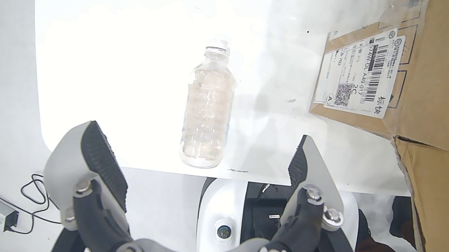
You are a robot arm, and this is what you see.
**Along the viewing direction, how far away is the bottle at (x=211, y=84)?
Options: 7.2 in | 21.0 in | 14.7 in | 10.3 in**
10.3 in

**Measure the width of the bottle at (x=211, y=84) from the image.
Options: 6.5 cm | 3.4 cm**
6.5 cm

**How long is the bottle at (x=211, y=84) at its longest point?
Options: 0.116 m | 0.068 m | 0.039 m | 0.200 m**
0.200 m

